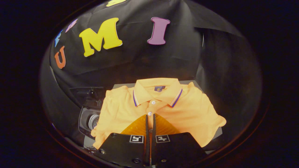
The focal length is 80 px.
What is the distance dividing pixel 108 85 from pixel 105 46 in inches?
18.16

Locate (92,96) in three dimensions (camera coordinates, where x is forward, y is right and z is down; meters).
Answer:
(0.323, -0.342, 0.075)

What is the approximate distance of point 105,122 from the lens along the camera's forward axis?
16.6cm

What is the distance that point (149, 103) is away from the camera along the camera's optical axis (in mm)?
222

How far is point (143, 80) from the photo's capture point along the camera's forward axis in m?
0.28

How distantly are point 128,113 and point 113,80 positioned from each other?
1.877ft

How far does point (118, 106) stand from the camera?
224mm

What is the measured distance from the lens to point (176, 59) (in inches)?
22.44

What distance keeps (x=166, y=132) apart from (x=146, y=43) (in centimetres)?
58.3

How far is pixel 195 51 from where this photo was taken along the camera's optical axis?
460 millimetres

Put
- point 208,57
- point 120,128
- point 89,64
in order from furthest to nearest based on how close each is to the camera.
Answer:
1. point 89,64
2. point 208,57
3. point 120,128

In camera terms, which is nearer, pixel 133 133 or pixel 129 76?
pixel 133 133

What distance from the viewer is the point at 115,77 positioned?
650 millimetres

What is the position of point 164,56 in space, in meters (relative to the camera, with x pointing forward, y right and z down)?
(0.575, 0.109, -0.274)

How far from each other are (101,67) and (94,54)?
15.7cm

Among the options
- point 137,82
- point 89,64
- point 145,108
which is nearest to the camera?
point 145,108

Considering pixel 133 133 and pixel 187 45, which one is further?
pixel 187 45

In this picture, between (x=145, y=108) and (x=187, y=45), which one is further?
(x=187, y=45)

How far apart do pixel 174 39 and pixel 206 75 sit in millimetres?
400

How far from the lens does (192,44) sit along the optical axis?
0.42m

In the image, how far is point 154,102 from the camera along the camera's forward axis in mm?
220

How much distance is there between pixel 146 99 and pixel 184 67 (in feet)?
1.71

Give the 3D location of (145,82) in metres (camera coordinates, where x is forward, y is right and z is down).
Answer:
(0.275, -0.023, -0.010)
